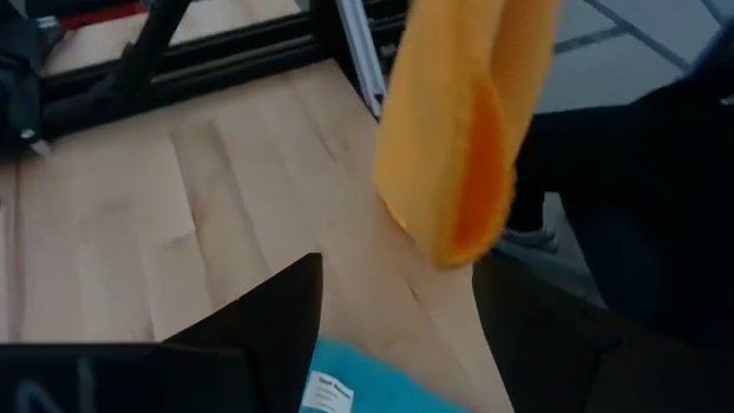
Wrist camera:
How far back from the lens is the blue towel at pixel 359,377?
0.253m.
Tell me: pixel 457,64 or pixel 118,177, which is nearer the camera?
Pixel 457,64.
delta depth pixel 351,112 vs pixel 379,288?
0.104m.
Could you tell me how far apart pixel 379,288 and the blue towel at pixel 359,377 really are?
0.070m.
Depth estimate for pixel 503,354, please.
0.089m.
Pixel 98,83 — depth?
0.383m.
